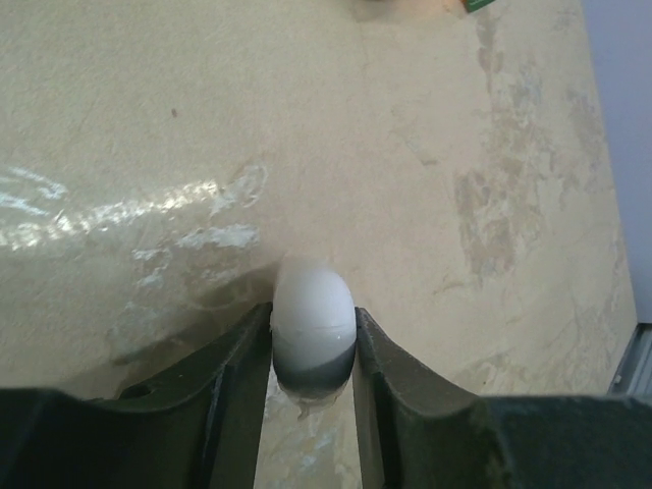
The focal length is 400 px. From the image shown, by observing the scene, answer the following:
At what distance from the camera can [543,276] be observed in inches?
13.74

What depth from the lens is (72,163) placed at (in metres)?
0.122

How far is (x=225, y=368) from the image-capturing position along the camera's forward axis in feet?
0.279

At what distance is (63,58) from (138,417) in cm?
12.6

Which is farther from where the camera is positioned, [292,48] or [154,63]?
[292,48]

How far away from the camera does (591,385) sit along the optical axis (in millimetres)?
415

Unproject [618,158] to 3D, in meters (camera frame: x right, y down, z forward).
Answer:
(0.397, -0.124, 0.544)

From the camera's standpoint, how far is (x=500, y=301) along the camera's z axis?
29.5 cm

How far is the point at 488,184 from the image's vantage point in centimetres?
29.5

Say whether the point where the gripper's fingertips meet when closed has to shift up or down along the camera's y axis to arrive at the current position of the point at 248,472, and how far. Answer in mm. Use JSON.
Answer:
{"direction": "down", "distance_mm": 36}

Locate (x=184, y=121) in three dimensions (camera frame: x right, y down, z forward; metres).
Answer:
(-0.055, -0.047, 0.146)

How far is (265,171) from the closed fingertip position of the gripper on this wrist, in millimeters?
63

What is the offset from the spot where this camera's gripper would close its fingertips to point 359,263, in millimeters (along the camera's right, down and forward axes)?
(22, -16, 53)

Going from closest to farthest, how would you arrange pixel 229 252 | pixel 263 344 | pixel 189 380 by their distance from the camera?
pixel 189 380, pixel 263 344, pixel 229 252

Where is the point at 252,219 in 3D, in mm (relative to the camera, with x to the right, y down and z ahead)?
(-33, -11, 162)

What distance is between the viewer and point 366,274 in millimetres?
203

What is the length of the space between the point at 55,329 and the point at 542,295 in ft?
1.156

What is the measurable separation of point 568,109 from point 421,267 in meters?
0.324

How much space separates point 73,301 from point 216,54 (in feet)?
0.345

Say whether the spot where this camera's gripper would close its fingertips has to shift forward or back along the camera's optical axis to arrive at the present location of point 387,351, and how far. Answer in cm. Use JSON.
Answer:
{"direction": "back", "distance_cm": 5.3}

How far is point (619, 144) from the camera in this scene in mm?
538

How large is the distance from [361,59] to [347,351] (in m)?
0.167

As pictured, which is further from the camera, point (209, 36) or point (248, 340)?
point (209, 36)

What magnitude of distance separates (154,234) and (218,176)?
34 millimetres

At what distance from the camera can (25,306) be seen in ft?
0.368

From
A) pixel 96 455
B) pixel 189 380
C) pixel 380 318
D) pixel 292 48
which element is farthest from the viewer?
pixel 380 318

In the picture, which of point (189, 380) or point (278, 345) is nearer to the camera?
point (189, 380)
